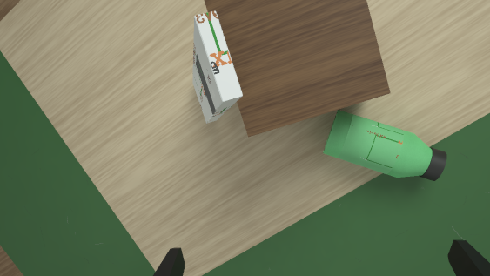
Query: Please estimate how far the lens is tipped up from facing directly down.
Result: 17°
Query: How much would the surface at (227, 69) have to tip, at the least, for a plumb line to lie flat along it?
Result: 64°
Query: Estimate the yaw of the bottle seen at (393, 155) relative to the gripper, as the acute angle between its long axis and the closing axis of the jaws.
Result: 18°
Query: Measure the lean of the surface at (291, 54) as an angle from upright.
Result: 90°
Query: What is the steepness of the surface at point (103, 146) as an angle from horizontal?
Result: 0°
